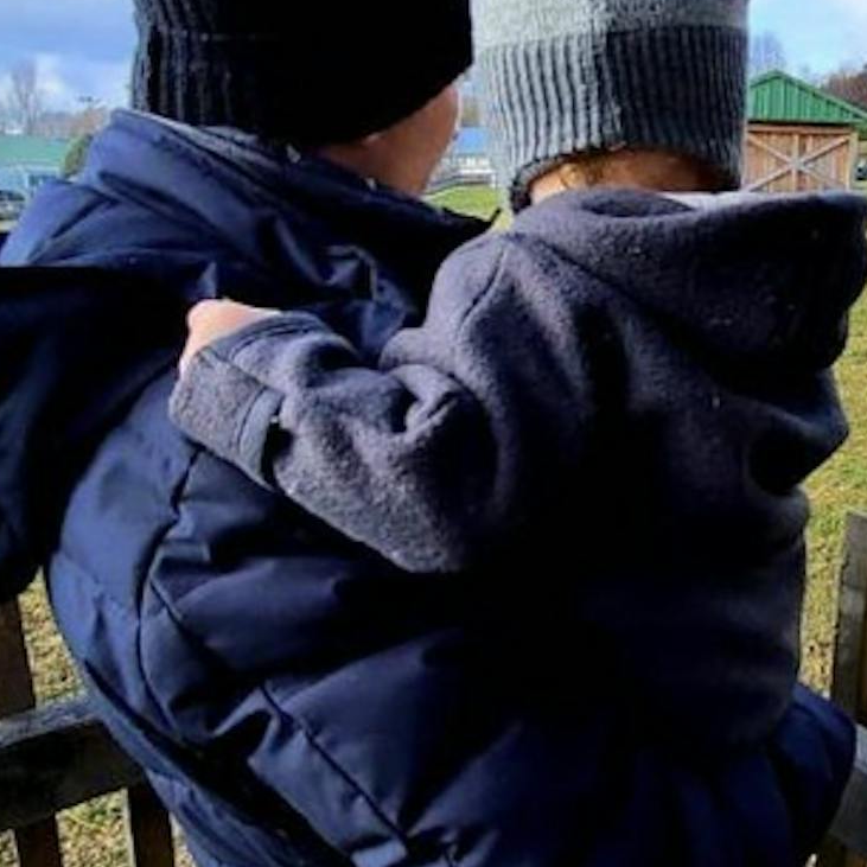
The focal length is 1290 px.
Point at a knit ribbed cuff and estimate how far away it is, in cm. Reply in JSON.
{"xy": [614, 100], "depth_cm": 80.2}
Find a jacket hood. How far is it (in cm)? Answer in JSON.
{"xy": [70, 322], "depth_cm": 70.4}
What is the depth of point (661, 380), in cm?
68.3
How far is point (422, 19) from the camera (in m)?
0.887
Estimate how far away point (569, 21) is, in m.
0.800
